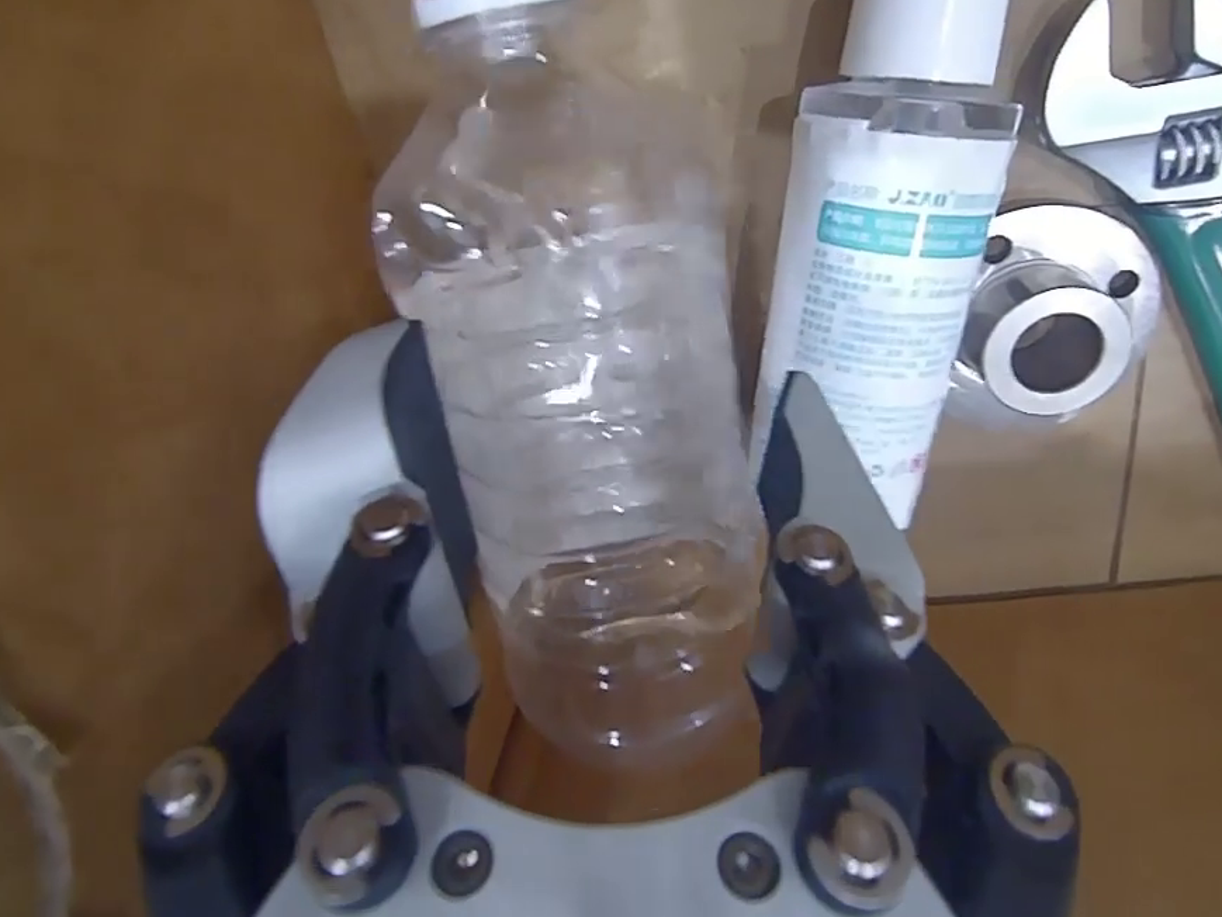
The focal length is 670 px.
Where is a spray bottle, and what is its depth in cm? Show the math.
Position in the image: (900, 152)
Opposite edges: (799, 115), (1007, 172)
Size in the image = sqrt((1007 - 799)^2 + (172 - 115)^2) = 216 px
True size ≈ 3.8 cm
Depth = focal length * true size / size in the image = 670 * 3.8 / 216 = 11.8 cm
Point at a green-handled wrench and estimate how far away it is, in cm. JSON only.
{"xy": [1170, 142], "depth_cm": 12.7}
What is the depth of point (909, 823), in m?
0.062
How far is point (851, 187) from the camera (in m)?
0.119
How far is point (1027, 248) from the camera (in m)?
0.143
